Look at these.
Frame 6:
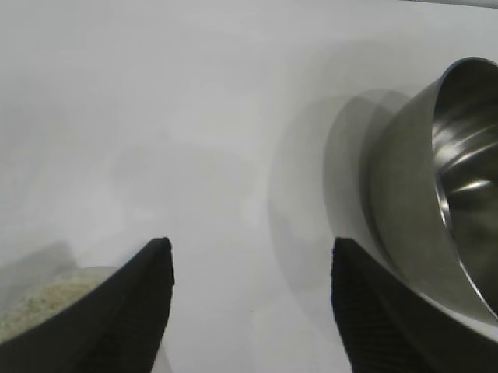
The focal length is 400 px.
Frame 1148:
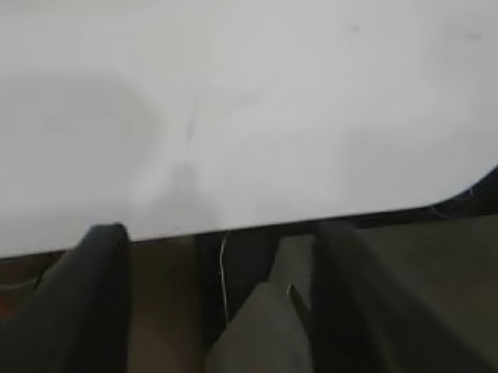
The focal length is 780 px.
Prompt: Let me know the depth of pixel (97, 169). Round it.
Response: 29 cm.

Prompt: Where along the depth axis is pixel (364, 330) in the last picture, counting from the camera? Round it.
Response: 9 cm.

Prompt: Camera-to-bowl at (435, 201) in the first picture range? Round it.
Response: 23 cm.

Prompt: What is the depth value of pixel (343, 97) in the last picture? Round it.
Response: 30 cm.

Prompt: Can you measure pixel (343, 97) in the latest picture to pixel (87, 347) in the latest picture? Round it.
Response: 22 cm.

